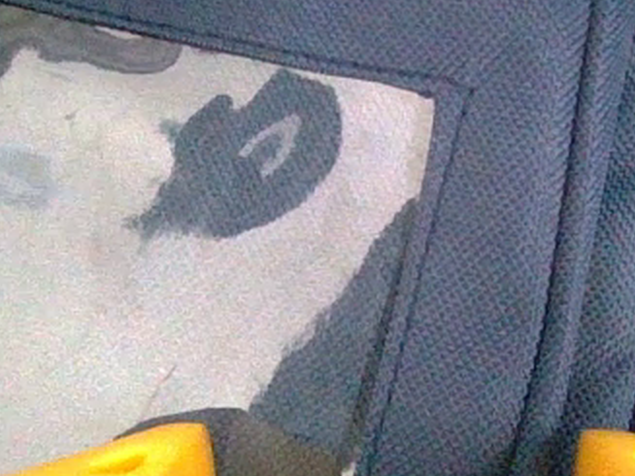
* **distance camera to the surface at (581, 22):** 9.5 centimeters
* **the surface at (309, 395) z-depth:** 10.1 centimeters
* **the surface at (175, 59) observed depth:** 10.7 centimeters
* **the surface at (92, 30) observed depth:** 10.8 centimeters
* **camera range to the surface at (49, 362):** 10.8 centimeters
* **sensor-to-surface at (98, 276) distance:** 10.8 centimeters
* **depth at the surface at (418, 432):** 9.5 centimeters
